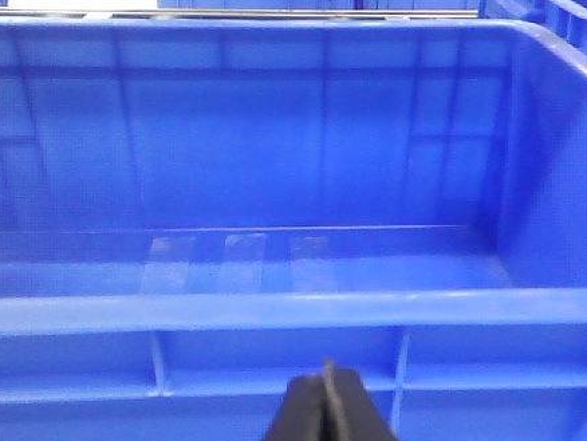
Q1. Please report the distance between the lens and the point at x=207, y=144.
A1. approx. 482 millimeters

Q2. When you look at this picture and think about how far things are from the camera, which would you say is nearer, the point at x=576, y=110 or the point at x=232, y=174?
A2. the point at x=576, y=110

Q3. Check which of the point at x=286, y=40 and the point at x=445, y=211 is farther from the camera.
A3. the point at x=445, y=211

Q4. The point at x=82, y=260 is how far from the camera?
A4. approx. 483 millimeters

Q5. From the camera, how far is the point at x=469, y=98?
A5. approx. 473 millimeters

